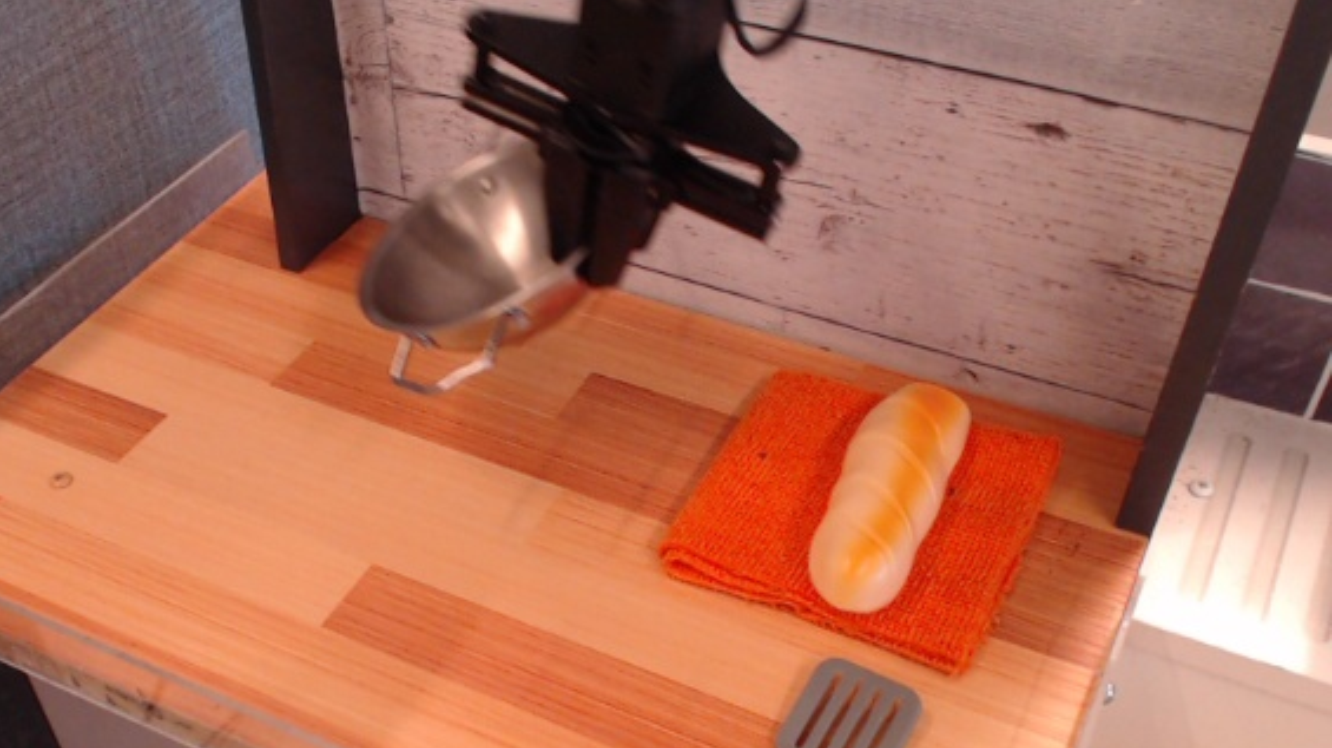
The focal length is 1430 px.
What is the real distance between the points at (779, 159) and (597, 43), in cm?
5.8
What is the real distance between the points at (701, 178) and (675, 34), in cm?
5.0
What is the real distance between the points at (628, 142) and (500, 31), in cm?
4.7
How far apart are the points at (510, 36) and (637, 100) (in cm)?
4.5
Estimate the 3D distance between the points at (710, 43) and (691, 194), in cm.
4.2
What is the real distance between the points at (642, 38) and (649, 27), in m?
0.004
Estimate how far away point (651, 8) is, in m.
0.36
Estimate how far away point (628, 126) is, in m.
0.39
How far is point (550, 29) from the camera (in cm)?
40.8
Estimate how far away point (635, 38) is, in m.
0.37
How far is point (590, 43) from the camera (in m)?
0.38
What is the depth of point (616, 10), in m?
0.37
